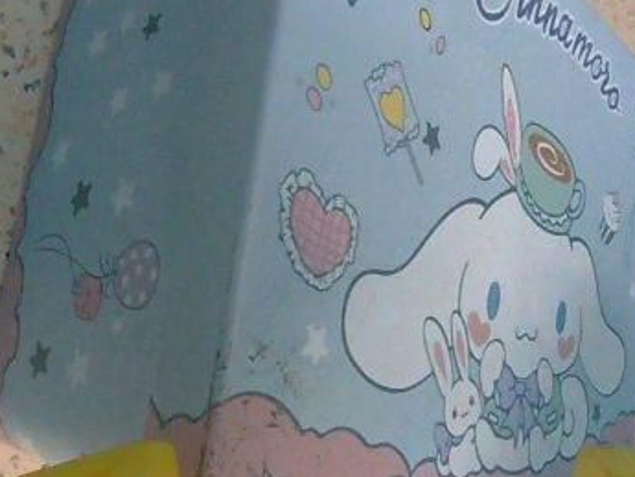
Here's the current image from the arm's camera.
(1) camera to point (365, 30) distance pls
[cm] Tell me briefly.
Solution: The camera sees point (365, 30) at a depth of 11.5 centimeters.
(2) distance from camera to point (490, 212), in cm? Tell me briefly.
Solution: Relative to the camera, point (490, 212) sits at a depth of 14.4 centimeters.
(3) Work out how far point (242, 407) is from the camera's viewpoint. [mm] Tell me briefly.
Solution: Point (242, 407) sits 99 millimeters from the camera.
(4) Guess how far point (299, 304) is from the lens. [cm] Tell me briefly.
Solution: Looking through the camera, point (299, 304) is about 10.6 centimeters away.
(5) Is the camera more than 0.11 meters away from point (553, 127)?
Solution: Yes.
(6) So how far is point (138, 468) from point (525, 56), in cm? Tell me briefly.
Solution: The real-world distance between point (138, 468) and point (525, 56) is approximately 11.4 centimeters.
